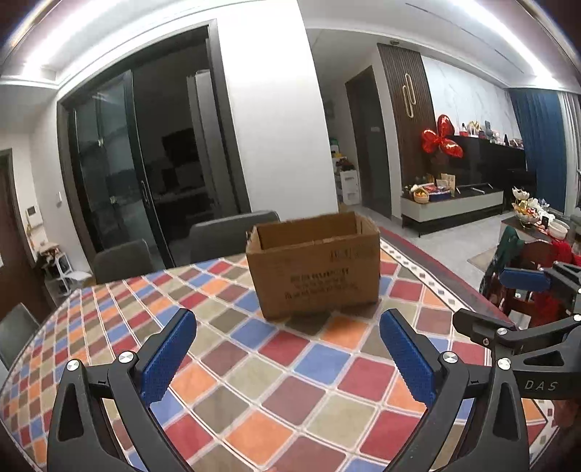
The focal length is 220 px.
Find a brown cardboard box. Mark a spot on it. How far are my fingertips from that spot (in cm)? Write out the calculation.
Where the fingertips would meet: pixel (287, 305), depth ≈ 13.1 cm
Brown cardboard box: pixel (321, 263), depth ≈ 36.9 cm
Forward = object depth − fingertip depth = 36.9 − 13.1 = 23.8 cm
Right of the fingertips ≈ 5.7 cm
Down from the fingertips ≈ -0.8 cm
Distance = √(forward² + right² + down²) = √(23.8² + 5.7² + (-0.8)²) = 24.5 cm
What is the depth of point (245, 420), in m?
0.232
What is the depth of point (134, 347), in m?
0.376
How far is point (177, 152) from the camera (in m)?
1.562
